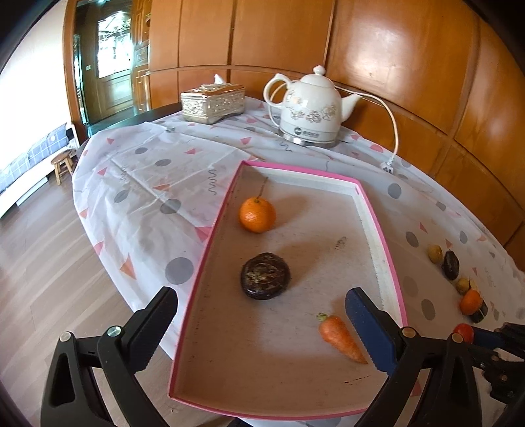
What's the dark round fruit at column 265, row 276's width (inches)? 1.8 inches
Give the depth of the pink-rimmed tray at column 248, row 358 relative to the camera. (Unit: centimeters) 13.9 centimeters
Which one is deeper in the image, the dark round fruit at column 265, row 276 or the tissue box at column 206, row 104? the tissue box
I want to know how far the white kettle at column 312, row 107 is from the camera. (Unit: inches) 14.6 inches
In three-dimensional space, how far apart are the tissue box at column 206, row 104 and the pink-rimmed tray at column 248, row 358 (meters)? 0.552 meters
